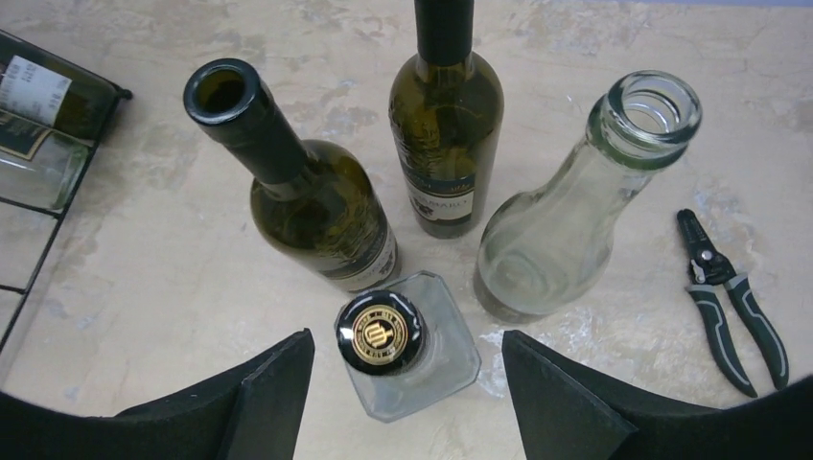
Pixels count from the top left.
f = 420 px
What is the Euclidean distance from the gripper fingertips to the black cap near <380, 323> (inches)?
0.7 in
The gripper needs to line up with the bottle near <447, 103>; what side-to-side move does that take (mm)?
23 mm to the right
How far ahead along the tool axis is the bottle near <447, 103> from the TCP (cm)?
14.0 cm
